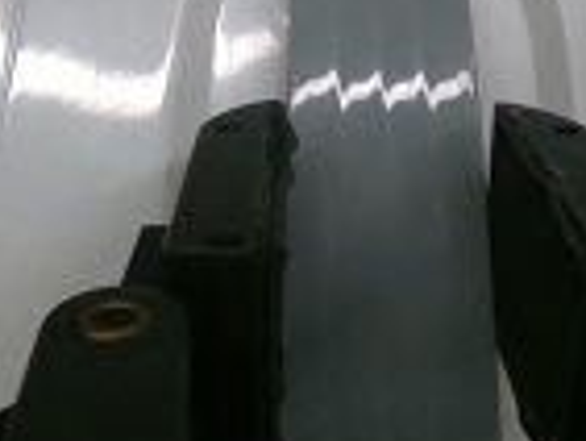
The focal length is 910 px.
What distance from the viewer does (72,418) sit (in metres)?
0.063

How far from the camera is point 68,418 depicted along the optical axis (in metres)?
0.063

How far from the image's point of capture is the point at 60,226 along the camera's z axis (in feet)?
0.485

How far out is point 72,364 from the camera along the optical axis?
6.8 centimetres

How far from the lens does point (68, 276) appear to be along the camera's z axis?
5.65 inches

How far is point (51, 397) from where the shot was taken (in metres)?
0.065

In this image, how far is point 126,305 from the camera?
7.5 cm

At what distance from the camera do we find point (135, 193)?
0.498 ft
